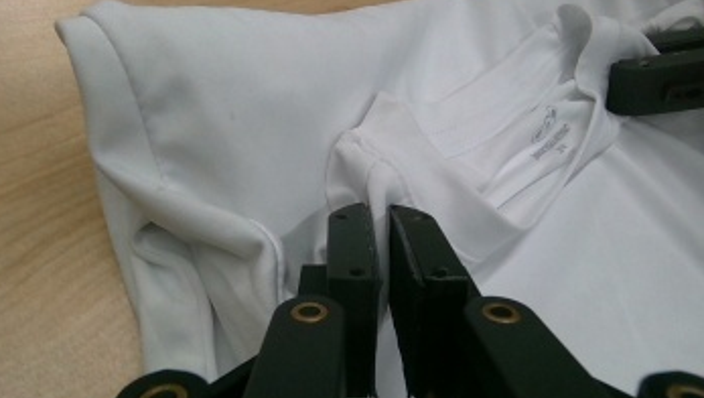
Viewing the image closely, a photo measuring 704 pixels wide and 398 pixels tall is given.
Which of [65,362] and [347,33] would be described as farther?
[347,33]

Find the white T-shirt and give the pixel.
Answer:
(244, 104)

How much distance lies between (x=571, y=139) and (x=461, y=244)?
8.6 cm

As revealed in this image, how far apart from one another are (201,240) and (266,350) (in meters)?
0.032

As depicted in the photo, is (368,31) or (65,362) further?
(368,31)

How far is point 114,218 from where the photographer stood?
0.272 feet

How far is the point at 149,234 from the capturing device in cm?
8.3

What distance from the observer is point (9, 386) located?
0.076m

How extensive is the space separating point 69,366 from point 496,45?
17.8cm

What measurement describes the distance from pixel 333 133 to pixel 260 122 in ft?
0.073

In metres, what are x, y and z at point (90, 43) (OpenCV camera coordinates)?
(-0.047, -0.028, 0.079)

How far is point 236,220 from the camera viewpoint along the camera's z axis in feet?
0.276

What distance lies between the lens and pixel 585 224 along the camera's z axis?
0.508 feet

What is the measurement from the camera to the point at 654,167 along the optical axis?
188 millimetres

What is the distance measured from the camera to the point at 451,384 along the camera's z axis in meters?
0.071

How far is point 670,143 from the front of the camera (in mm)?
201

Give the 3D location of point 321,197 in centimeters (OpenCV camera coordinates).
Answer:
(-0.7, 0.0, 10.3)
